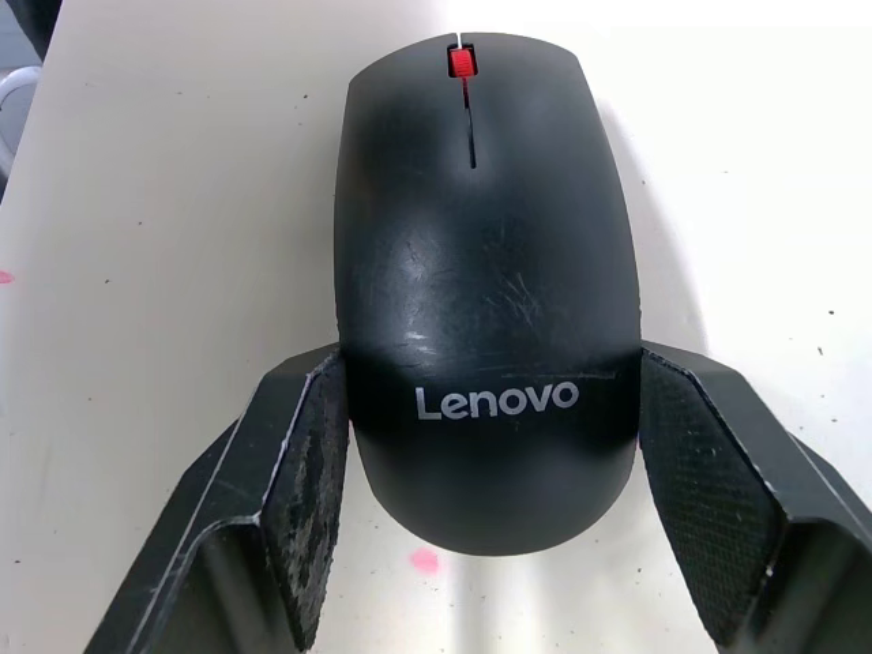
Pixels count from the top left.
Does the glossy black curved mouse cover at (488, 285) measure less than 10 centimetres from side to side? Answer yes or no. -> Yes.
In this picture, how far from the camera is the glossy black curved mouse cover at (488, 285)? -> 8.6 centimetres.
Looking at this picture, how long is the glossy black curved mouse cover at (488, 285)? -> 9.8 centimetres.
